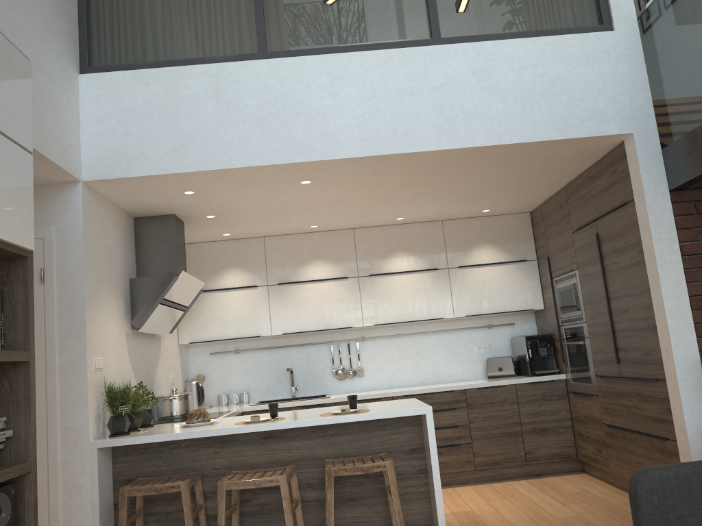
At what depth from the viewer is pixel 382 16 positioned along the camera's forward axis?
13.1 ft

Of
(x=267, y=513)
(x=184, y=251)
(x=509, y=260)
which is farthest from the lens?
(x=509, y=260)

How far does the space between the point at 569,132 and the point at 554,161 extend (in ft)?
1.60

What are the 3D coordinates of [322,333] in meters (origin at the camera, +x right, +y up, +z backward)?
(-0.28, -0.70, -5.99)

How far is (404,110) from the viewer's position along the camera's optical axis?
3834mm

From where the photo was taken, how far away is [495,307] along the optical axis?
5742mm

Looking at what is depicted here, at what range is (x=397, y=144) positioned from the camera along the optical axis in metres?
3.80

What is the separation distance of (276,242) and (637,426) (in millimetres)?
3394

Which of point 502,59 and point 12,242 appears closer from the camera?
point 12,242

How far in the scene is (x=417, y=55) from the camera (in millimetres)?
3894

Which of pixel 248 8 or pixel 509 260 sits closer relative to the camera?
pixel 248 8

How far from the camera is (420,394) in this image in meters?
5.33

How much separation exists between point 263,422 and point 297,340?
2412 millimetres

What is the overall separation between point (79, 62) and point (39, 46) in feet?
1.84

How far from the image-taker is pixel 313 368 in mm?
5932

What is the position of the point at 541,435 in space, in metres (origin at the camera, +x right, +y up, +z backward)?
(1.66, -1.50, -5.30)

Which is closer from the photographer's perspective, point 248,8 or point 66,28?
point 66,28

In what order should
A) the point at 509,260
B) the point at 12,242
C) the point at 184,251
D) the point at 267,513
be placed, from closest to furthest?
the point at 12,242
the point at 267,513
the point at 184,251
the point at 509,260

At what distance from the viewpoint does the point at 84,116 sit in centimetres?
378

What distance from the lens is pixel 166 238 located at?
4.65 m

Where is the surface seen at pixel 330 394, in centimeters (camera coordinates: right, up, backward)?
(-20, -124, -573)

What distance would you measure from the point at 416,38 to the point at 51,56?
221 cm

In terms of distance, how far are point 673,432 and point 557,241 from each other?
201 cm
